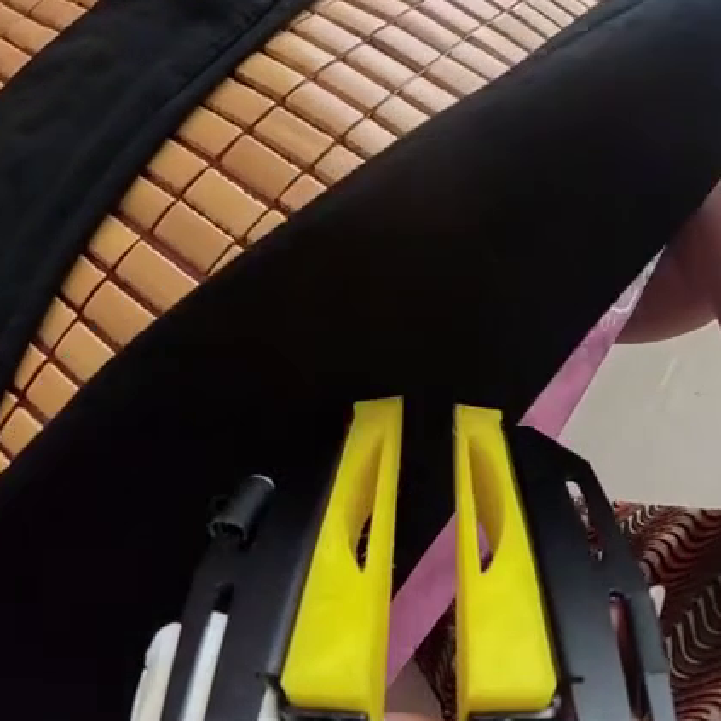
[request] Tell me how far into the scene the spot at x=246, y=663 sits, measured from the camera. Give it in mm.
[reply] 61 mm.
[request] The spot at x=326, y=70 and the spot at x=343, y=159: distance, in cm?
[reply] 5.4 cm.
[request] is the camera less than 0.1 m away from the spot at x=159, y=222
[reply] No.
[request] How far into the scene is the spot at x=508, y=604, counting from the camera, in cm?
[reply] 6.6 cm.
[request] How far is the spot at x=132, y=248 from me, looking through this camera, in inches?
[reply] 7.5 in.
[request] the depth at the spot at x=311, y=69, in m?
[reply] 0.213 m.
